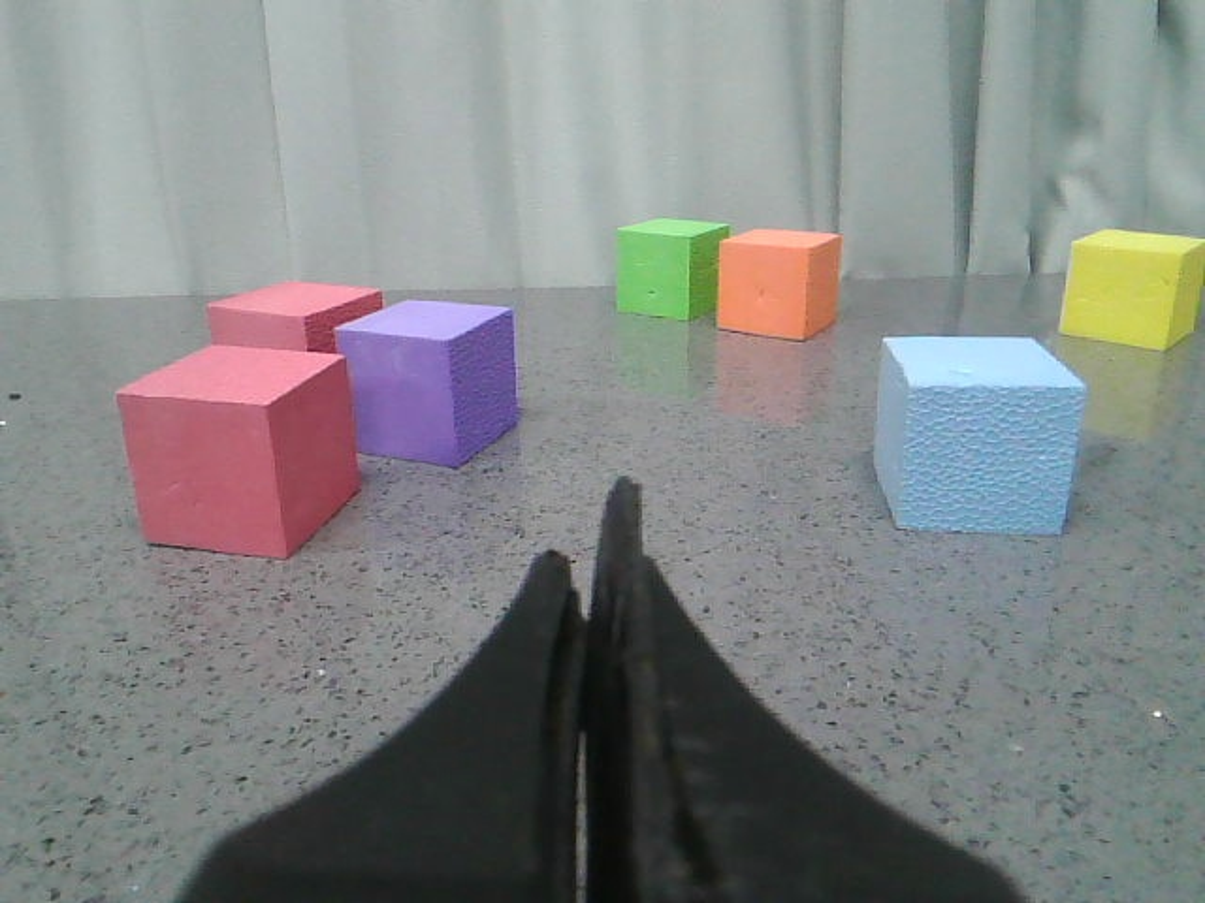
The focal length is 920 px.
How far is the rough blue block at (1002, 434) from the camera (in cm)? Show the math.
Physical size ~ 7.5 cm
Edge pixels: (877, 430), (1078, 438)
Apparent size = sqrt((1078 - 877)**2 + (438 - 430)**2) = 201 px
Depth = focal length * physical size / apparent size = 920 * 7.5 / 201 = 34.3 cm
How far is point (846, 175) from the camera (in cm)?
73.3
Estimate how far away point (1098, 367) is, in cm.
53.5
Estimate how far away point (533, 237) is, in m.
0.755
